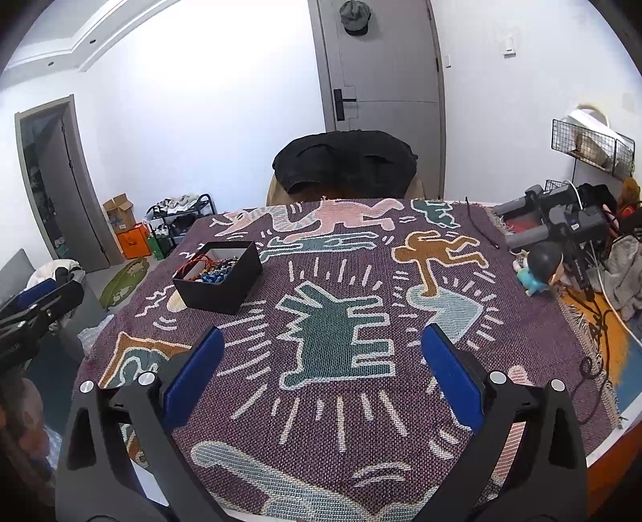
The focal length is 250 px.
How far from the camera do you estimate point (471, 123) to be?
109.9cm

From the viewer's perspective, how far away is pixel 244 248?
415 mm

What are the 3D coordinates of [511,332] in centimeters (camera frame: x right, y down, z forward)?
(24.9, 9.8, 24.2)

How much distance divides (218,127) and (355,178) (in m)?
1.446

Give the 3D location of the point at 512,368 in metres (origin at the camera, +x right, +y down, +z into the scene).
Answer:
(0.223, 0.130, 0.202)

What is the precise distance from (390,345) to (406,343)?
1.9 centimetres

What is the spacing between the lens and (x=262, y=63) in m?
1.315

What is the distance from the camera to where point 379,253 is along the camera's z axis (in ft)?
1.424

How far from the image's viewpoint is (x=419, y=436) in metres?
0.174

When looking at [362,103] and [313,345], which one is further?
[362,103]

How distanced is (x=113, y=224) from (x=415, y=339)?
9.639 feet

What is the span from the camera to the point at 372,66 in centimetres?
129.3

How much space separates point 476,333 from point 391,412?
5.86 inches

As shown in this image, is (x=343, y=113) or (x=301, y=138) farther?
(x=343, y=113)

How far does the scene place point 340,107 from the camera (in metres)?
1.492

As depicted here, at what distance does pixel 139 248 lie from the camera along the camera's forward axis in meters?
2.122

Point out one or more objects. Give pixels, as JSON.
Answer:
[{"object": "wire basket", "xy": [594, 149]}, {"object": "small round-headed figurine", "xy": [540, 267]}]

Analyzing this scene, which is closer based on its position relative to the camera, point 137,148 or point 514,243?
point 514,243
